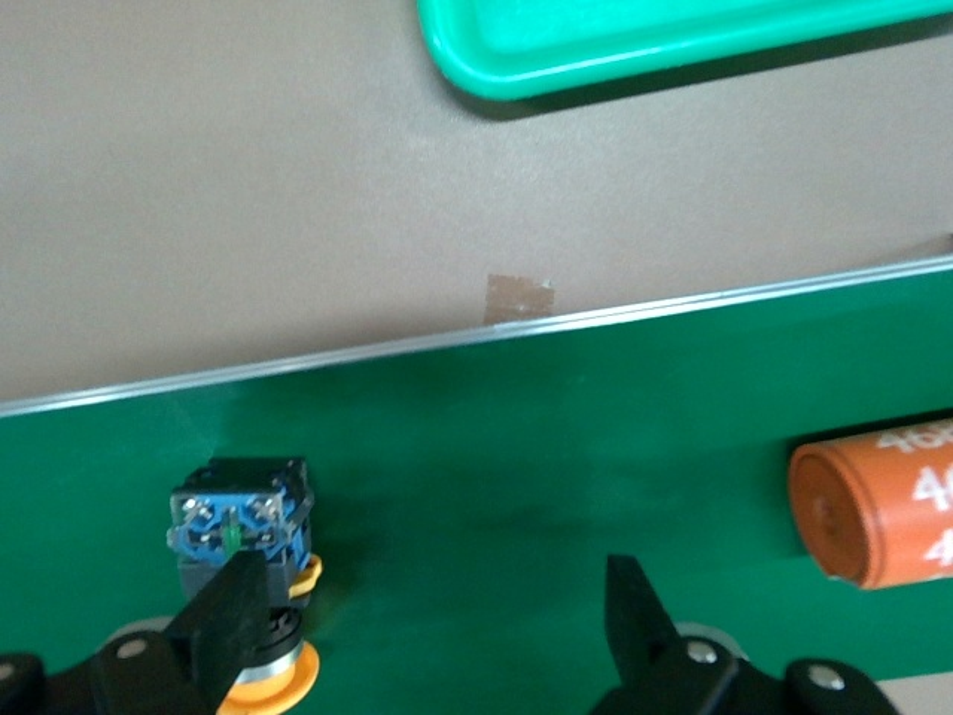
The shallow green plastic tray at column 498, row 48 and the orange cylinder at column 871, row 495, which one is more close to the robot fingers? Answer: The orange cylinder
